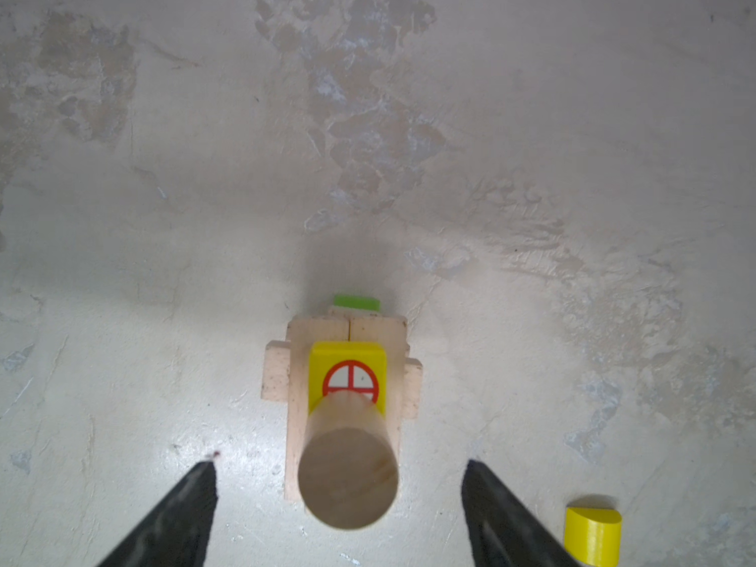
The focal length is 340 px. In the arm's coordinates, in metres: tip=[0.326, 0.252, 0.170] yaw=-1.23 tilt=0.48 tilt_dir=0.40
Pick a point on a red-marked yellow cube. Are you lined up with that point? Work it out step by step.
Red-marked yellow cube: pixel (348, 372)
Going straight down, the gripper lands at: (336, 482)
Gap right in the picture ≈ 0.003 m
Gap up in the picture ≈ 0.023 m
Picture right, in the arm's axes = (cos(yaw), sin(yaw)) = (cos(-1.23), sin(-1.23)) = (0.334, -0.942)
Picture up, in the arm's axes = (-sin(yaw), cos(yaw)) = (0.942, 0.334)
Move = gap right × picture right + gap up × picture up = 0.003 × (0.334, -0.942) + 0.023 × (0.942, 0.334) = (0.023, 0.005) m
Goal = tip + move = (0.326, 0.252) + (0.023, 0.005) = (0.349, 0.257) m
Length of the move = √(0.023² + 0.005²) = 0.024 m
Lined up (within 0.02 m)? 0.024 ≥ 0.02, so no
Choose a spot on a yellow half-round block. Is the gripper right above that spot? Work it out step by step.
Yellow half-round block: pixel (592, 537)
Going straight down, the gripper lands at: (336, 482)
Gap right in the picture ≈ 0.173 m
Gap up in the picture ≈ -0.106 m
Picture right, in the arm's axes = (cos(yaw), sin(yaw)) = (cos(-1.23), sin(-1.23)) = (0.334, -0.942)
Picture up, in the arm's axes = (-sin(yaw), cos(yaw)) = (0.942, 0.334)
Move = gap right × picture right + gap up × picture up = 0.173 × (0.334, -0.942) + (-0.106) × (0.942, 0.334) = (-0.042, -0.198) m
Goal = tip + move = (0.326, 0.252) + (-0.042, -0.198) = (0.284, 0.054) m
Length of the move = √((-0.042)² + (-0.198)²) = 0.202 m
Lined up (within 0.02 m)? 0.202 ≥ 0.02, so no
